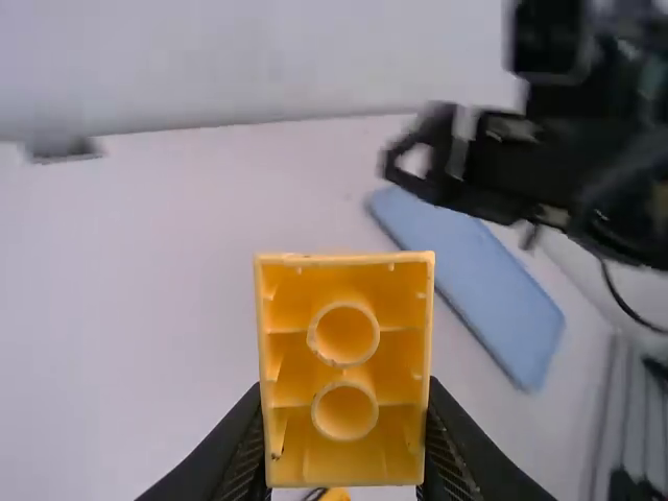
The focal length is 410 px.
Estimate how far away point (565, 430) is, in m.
0.583
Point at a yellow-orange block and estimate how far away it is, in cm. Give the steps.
Position in the image: (344, 370)
Edge pixels: (259, 371), (431, 368)
Span in the image = √((431 - 259)² + (371 - 368)²) = 172 px
Actual span ≈ 3.3 cm
Distance = focal length × actual span / span in the image = 410 × 3.3 / 172 = 7.9 cm
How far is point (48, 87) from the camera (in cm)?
38.5
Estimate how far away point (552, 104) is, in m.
0.222
